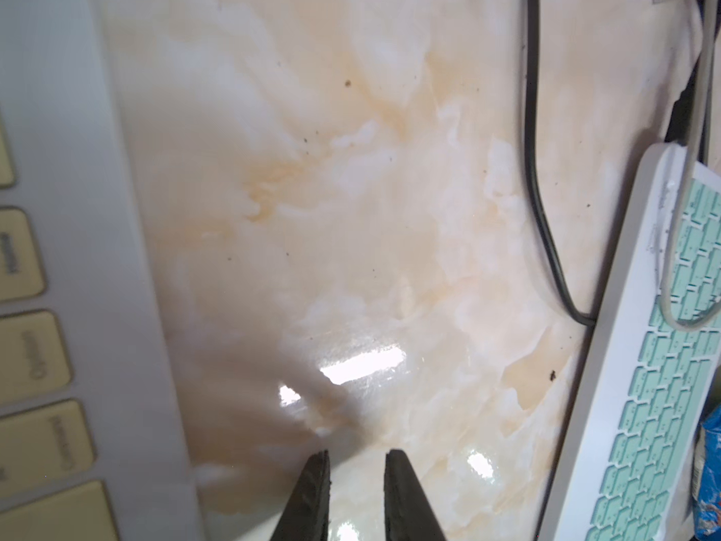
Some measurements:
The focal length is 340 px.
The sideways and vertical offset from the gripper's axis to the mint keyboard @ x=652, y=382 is 155 mm to the right and 36 mm down.
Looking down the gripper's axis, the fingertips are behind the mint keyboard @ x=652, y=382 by 72 mm.
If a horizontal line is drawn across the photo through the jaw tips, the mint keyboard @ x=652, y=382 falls above it.
